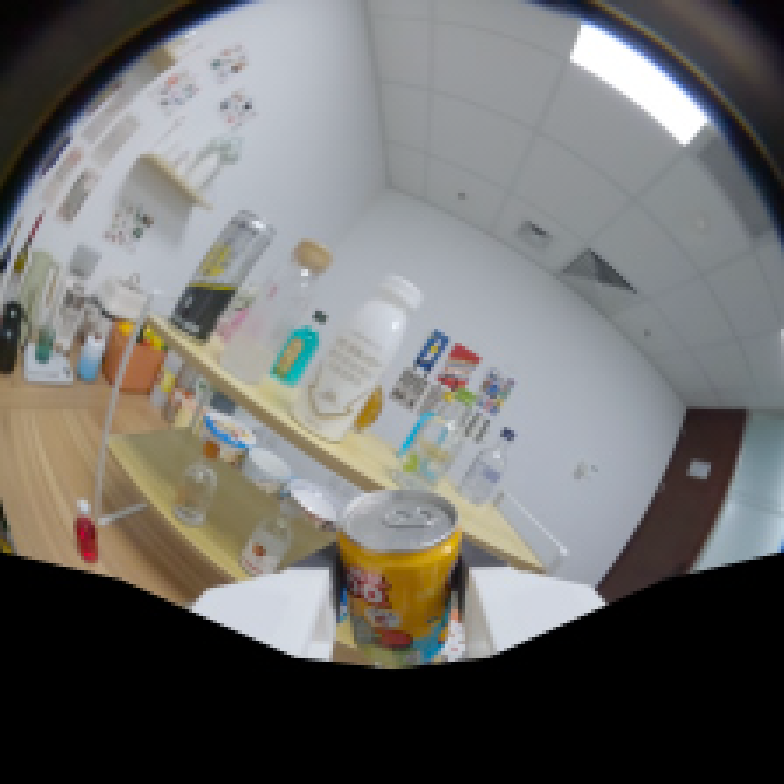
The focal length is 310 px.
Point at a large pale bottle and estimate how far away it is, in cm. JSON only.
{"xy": [362, 358], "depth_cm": 23.8}
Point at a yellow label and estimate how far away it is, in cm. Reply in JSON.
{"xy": [218, 267], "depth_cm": 24.6}
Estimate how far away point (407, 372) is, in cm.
206.2
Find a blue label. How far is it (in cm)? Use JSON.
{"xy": [299, 351], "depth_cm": 35.3}
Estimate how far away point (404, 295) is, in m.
0.245
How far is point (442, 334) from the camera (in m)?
2.059
